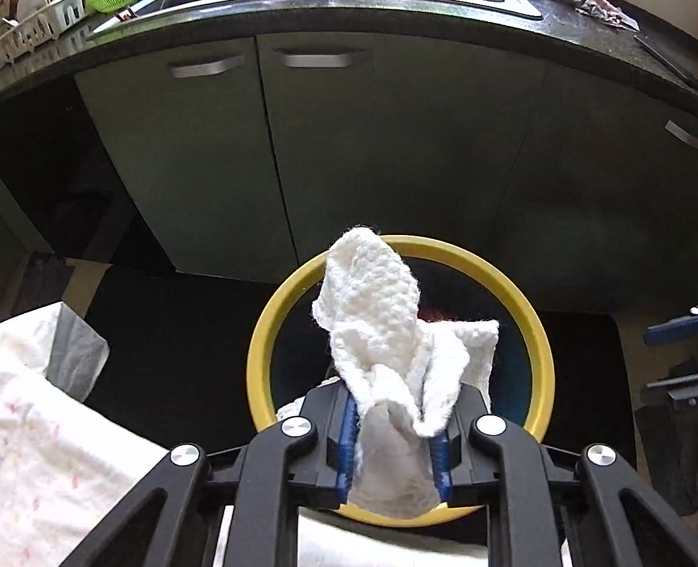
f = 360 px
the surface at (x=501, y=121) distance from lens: 0.462 m
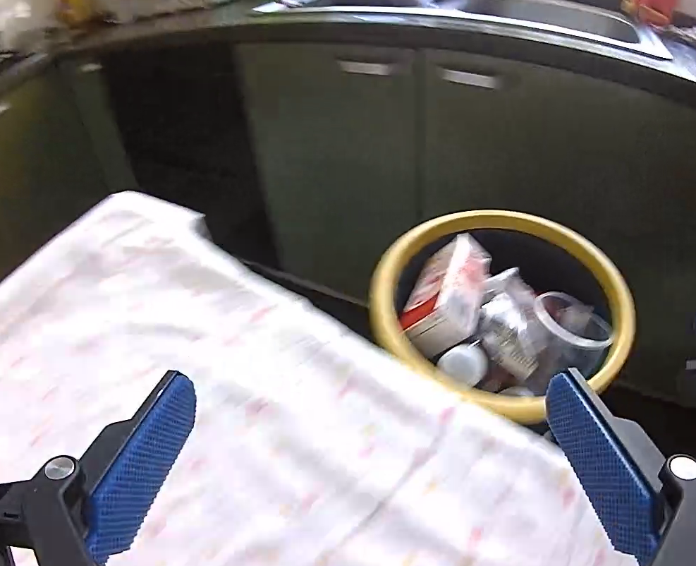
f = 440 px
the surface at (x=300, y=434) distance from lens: 0.236 m
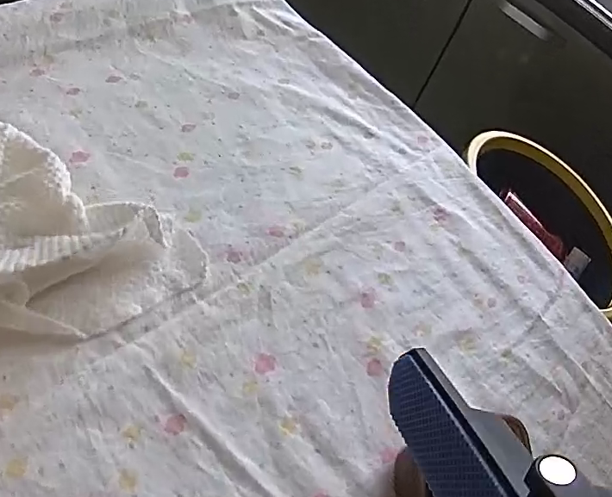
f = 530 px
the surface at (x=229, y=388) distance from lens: 0.215 m
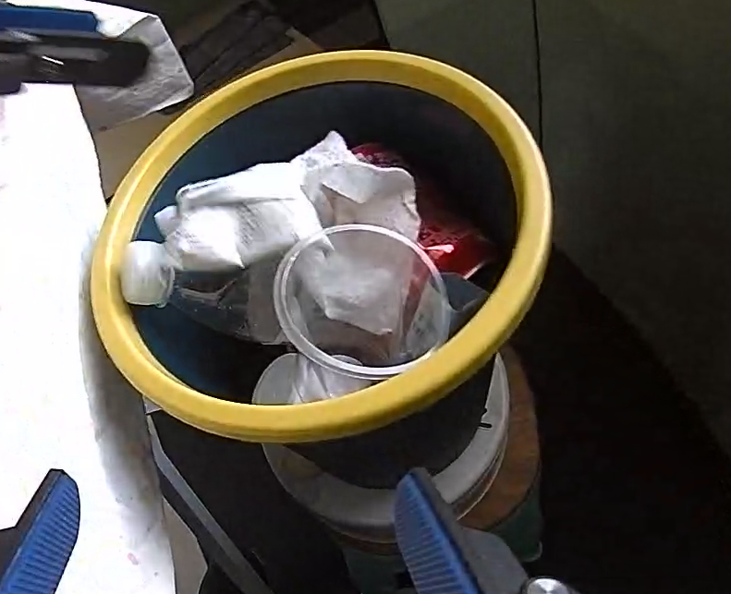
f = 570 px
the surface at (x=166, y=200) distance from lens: 0.320 m
